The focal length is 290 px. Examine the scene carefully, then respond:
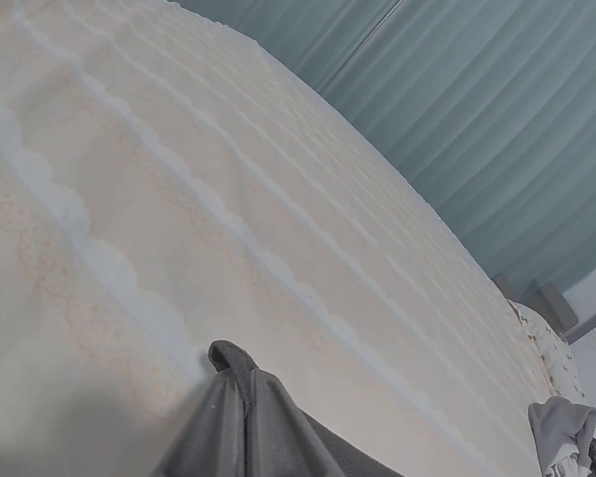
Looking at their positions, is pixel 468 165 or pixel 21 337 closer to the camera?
pixel 21 337

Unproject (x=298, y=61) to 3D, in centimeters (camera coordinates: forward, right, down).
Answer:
(122.6, 2.9, -83.1)

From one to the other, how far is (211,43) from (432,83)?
106.9 centimetres

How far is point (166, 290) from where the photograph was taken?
0.345 ft

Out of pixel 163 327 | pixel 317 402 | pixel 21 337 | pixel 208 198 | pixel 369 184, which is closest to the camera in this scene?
pixel 21 337

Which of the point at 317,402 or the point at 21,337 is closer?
the point at 21,337

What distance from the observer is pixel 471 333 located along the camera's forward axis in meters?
0.391

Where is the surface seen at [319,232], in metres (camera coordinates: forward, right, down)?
(0.234, 0.017, -0.005)

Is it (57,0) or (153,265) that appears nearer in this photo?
(153,265)

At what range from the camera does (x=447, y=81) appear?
1.121 metres

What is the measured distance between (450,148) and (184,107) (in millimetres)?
1339

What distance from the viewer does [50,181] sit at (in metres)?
0.089

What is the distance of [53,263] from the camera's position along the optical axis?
75 millimetres

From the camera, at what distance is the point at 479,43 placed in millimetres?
1014

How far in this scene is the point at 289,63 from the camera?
48.80 inches

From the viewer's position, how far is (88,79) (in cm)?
14.3

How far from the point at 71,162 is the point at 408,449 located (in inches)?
9.36

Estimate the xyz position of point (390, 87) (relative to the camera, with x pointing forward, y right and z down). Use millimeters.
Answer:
(1192, 434, -666)

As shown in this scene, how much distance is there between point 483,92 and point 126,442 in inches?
60.22

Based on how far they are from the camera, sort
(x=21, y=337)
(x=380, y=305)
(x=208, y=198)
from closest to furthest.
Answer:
(x=21, y=337) < (x=208, y=198) < (x=380, y=305)

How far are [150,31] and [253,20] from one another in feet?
3.911

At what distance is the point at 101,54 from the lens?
174 mm

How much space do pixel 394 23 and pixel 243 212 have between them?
4.463 feet
